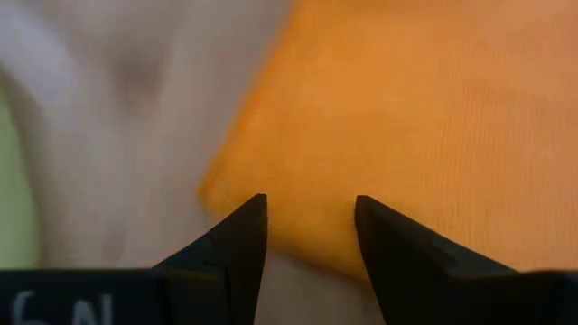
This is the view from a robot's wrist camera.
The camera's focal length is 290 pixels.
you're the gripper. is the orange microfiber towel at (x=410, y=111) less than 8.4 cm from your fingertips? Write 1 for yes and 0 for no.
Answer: 1
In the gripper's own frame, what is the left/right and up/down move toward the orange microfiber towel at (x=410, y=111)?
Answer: right: 4.0 cm; up: 3.3 cm
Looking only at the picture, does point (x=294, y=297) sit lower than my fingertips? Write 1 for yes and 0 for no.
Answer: 1
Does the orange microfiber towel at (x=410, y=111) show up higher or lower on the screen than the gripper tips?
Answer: higher
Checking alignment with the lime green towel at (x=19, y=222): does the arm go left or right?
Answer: left
